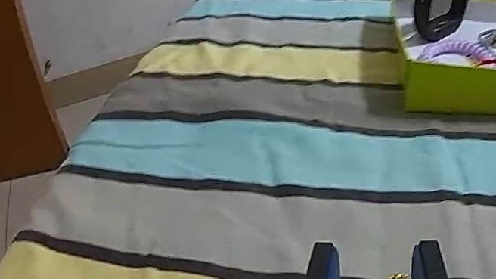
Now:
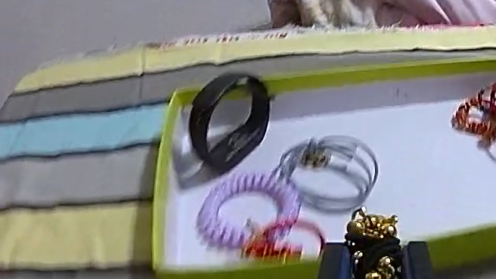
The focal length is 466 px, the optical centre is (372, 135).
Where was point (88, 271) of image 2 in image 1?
[323, 84]
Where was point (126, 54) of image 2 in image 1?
out of view
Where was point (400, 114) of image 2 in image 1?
out of view
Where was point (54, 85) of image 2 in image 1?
out of view
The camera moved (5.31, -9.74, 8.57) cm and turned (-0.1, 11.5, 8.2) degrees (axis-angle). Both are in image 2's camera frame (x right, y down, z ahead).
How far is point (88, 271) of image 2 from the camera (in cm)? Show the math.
Same point in image 1: (323, 84)
Lens distortion: too large to triangulate
Depth by eye ≈ 20.4 cm
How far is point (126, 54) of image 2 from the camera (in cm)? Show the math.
Same point in image 1: out of view, so can't triangulate
Depth by eye ≈ 39.0 cm
